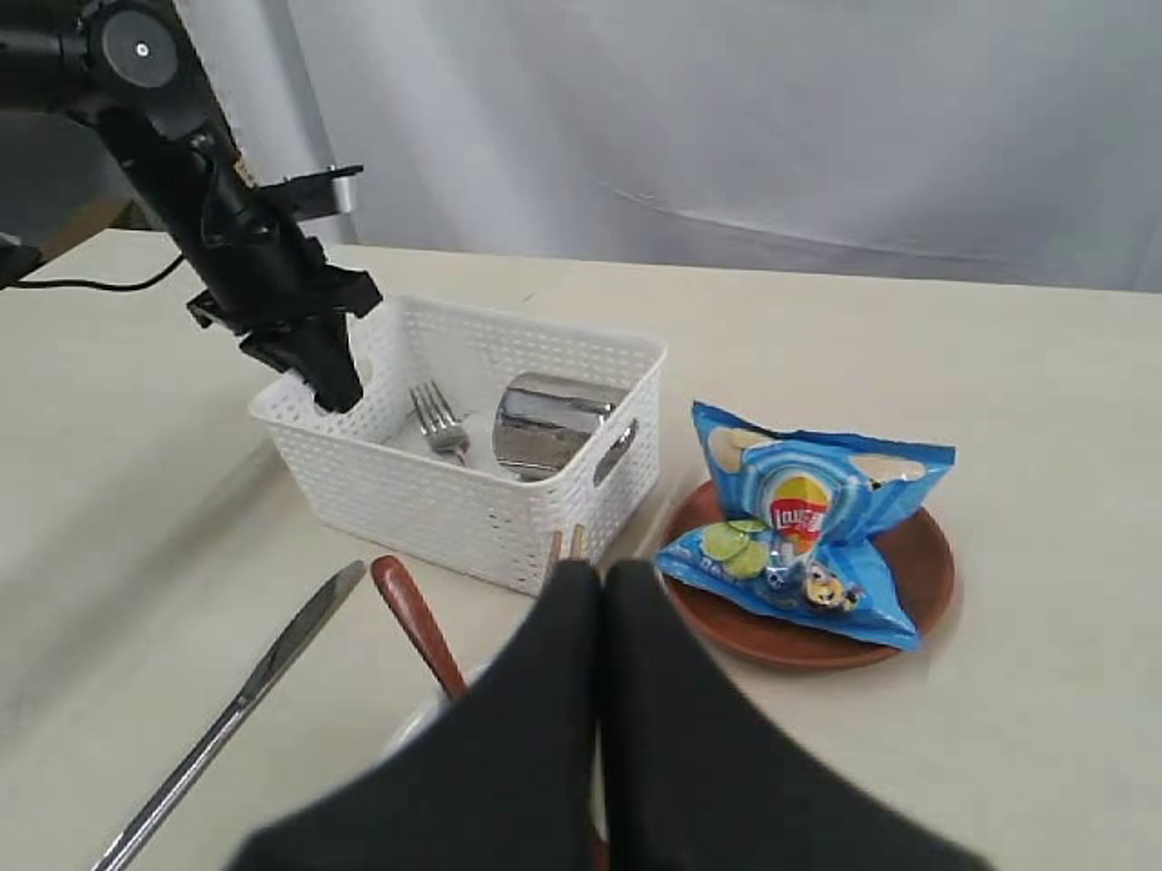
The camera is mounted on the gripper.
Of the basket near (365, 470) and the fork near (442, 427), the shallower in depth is the basket.
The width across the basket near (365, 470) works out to 16.5 centimetres.
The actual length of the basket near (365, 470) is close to 24.7 centimetres.
